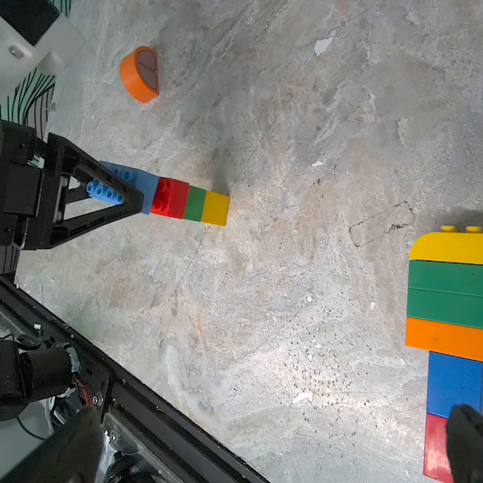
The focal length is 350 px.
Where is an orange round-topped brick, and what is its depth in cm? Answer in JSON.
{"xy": [140, 65], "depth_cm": 46.2}
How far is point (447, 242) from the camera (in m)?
0.24
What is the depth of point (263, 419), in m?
0.34
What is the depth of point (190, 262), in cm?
41.4
